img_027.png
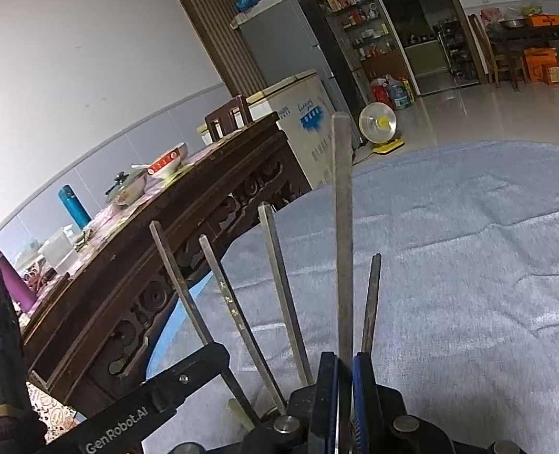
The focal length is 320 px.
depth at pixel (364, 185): 682 millimetres
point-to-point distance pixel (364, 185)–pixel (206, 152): 460 millimetres
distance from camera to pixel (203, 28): 2356 millimetres
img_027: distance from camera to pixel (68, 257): 555 millimetres
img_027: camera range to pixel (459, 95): 3291 millimetres
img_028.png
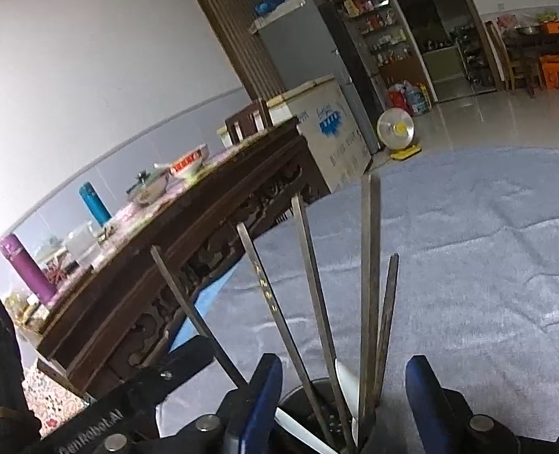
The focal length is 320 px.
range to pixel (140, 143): 1720 millimetres
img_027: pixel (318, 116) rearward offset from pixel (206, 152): 1445 millimetres
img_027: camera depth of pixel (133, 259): 573 millimetres
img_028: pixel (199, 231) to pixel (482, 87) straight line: 4658 millimetres
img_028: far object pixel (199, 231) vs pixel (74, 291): Pixel (199, 231)
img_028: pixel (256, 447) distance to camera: 78 millimetres
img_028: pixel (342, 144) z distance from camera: 2337 millimetres
